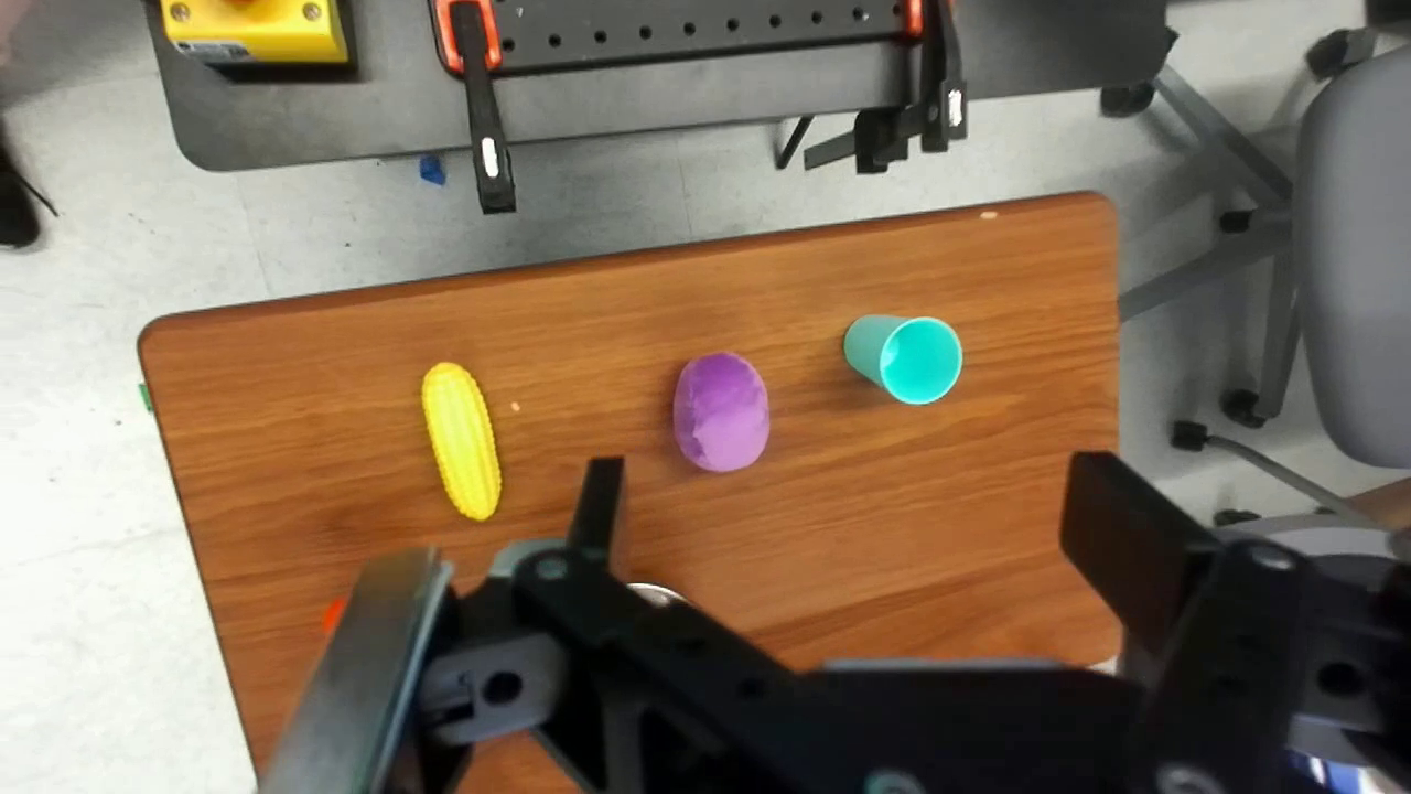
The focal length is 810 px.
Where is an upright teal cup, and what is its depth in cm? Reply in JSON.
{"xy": [903, 360], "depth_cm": 47.2}
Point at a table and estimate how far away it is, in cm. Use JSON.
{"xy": [937, 528], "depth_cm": 56.7}
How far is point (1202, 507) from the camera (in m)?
1.556
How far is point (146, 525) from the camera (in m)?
1.124
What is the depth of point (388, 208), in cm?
110.7
